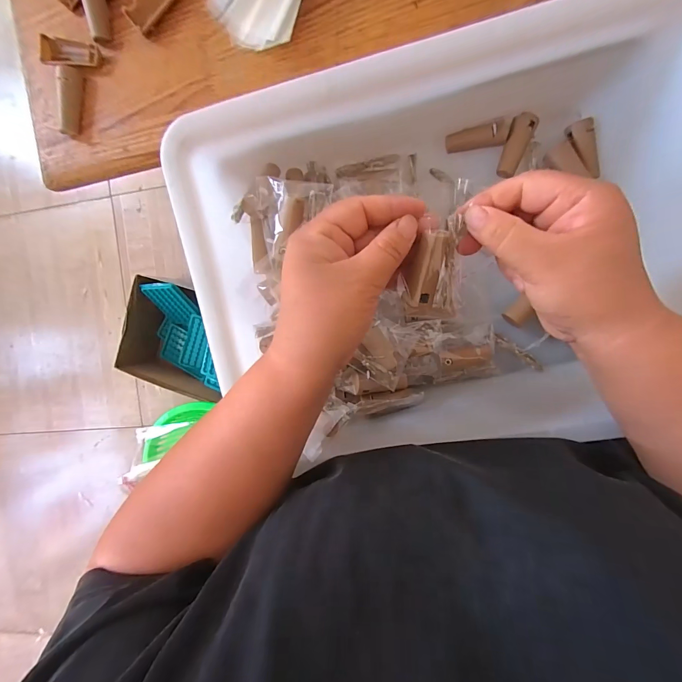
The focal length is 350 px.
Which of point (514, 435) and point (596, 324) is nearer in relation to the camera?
point (596, 324)

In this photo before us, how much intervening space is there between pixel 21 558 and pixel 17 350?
64.8 centimetres

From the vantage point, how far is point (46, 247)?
2.991 feet

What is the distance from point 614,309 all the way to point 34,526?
4.901ft

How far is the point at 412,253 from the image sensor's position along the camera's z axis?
227 millimetres

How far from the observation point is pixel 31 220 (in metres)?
0.911

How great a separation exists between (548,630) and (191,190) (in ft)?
1.082

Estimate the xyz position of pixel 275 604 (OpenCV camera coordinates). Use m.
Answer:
(-0.031, 0.124, 0.165)

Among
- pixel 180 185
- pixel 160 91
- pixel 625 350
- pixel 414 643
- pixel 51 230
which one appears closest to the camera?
pixel 414 643

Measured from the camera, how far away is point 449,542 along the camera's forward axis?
6.98 inches

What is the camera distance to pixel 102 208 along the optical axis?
91.1 centimetres

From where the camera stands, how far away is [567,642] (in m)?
0.139

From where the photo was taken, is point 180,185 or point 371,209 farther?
point 180,185

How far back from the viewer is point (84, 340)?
0.934 metres

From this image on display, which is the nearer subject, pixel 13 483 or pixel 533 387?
pixel 533 387

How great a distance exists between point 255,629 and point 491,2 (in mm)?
407

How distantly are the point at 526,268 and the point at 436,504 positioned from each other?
0.462 feet

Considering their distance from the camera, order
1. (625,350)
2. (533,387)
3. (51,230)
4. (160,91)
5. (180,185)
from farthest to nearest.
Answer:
(51,230) → (533,387) → (160,91) → (180,185) → (625,350)

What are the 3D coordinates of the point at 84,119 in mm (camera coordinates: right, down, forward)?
(-217, -187, 294)

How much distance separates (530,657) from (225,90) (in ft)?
1.297

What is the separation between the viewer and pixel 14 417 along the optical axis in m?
1.008

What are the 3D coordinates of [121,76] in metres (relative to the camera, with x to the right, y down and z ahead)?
(-0.183, -0.221, 0.290)

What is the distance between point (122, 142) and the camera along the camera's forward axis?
0.961 ft
